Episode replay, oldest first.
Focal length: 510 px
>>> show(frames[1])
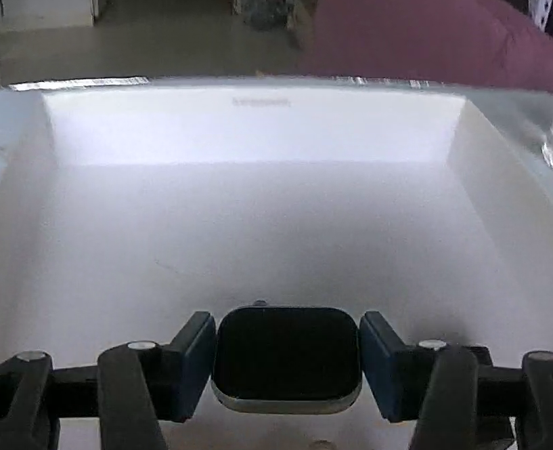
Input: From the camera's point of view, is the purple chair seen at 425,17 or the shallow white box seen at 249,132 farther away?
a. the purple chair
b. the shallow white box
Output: a.
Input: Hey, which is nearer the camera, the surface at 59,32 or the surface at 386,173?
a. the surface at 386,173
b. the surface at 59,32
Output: a.
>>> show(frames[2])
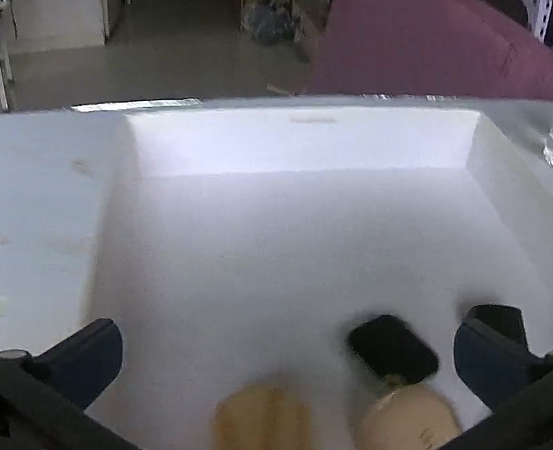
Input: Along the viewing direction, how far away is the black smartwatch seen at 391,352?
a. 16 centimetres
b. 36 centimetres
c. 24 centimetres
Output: c.
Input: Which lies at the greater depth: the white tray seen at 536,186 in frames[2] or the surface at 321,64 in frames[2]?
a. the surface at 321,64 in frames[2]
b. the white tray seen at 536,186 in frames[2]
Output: a.
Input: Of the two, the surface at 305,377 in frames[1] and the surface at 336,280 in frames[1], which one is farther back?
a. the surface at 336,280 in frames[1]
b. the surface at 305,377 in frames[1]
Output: a.
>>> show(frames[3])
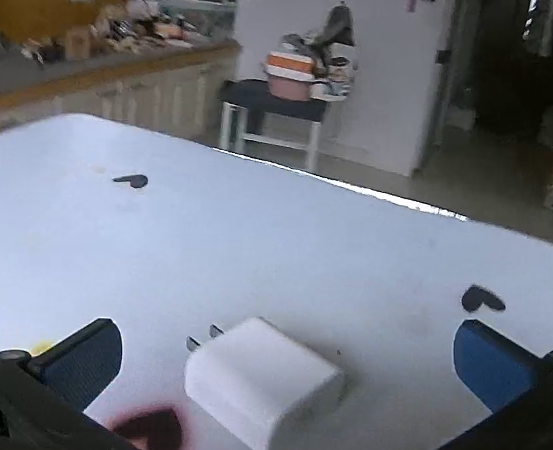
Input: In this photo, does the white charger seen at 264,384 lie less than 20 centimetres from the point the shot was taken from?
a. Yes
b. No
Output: a.
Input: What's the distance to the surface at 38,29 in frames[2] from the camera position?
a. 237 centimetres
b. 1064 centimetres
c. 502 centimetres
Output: a.
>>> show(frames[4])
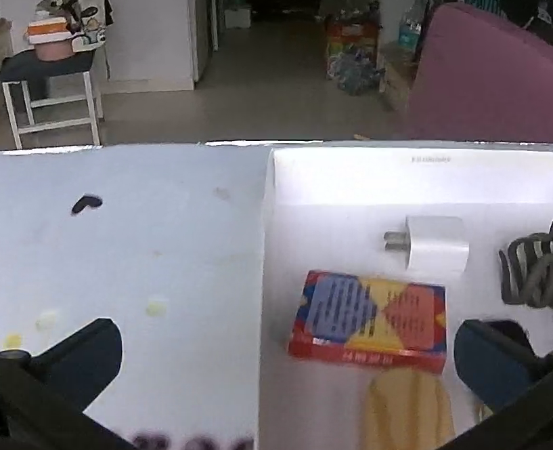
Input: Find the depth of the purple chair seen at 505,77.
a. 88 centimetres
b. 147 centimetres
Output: a.
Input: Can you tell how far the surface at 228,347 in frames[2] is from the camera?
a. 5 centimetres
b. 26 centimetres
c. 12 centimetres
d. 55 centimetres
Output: b.
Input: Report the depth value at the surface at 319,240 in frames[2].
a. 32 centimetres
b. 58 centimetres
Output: a.
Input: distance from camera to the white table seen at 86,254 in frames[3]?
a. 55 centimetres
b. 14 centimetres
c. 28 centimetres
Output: c.
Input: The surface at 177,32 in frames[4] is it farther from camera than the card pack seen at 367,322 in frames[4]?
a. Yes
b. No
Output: a.
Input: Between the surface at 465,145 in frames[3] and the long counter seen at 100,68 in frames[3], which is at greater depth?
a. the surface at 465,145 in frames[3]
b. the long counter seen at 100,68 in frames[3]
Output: a.
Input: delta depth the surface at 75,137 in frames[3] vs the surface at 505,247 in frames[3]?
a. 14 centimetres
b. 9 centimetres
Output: b.
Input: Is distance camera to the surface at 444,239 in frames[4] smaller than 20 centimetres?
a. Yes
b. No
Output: b.
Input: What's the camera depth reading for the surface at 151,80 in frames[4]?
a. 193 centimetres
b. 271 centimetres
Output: b.
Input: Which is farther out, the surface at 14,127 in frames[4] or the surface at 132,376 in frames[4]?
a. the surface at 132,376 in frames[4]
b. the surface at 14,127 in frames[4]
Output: b.
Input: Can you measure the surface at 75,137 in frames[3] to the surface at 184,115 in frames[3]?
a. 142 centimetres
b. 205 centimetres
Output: b.
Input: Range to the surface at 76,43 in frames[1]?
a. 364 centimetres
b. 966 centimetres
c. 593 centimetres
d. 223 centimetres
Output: d.
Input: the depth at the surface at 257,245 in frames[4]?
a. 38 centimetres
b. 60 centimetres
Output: a.
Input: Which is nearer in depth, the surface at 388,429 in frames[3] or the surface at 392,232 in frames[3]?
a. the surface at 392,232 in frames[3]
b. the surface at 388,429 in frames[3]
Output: b.
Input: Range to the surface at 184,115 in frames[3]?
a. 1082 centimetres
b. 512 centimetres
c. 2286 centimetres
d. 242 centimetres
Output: d.
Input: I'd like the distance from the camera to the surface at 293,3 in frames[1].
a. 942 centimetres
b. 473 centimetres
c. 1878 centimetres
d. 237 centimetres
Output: d.
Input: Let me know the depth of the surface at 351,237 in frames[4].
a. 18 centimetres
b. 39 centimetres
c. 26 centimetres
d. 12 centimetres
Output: b.
